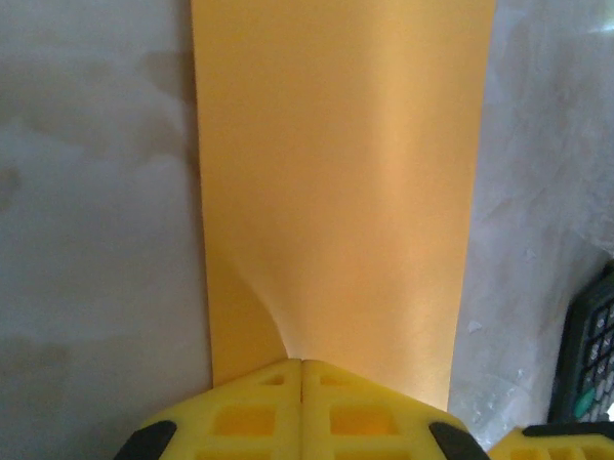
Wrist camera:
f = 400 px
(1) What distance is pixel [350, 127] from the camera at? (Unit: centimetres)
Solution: 9.0 centimetres
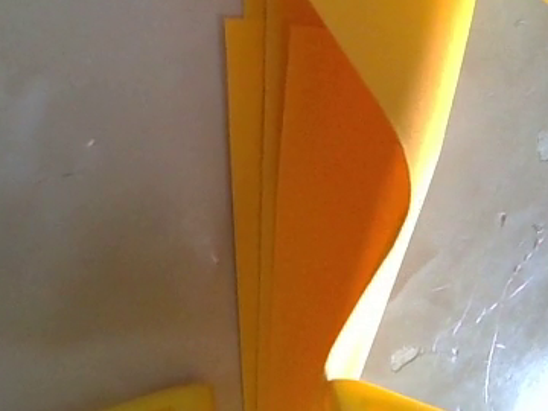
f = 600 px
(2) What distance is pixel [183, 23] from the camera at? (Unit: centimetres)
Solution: 8.1 centimetres
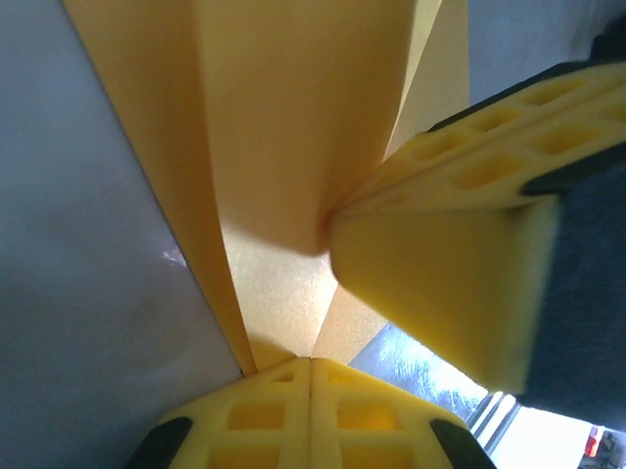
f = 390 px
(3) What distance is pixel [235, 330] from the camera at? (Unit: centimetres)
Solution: 7.7 centimetres
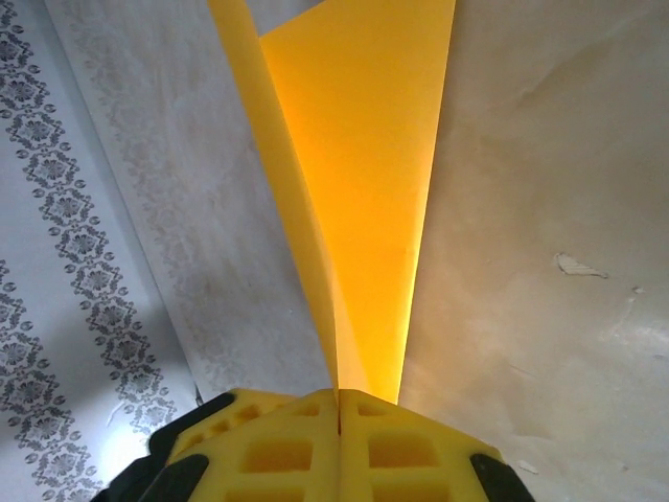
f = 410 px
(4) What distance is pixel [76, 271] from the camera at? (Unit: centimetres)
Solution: 61.4 centimetres
